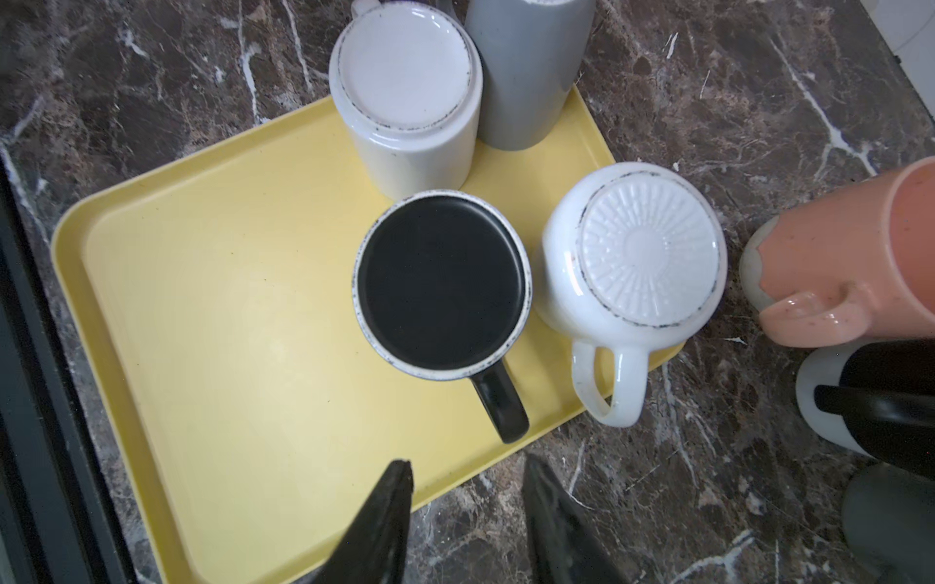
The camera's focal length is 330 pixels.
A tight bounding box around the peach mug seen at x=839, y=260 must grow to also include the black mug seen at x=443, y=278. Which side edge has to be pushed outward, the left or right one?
left
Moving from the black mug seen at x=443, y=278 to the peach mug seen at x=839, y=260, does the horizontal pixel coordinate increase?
yes
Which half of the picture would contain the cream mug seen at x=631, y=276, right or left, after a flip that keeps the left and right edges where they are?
right
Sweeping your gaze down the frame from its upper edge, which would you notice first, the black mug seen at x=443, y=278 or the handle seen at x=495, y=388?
the black mug
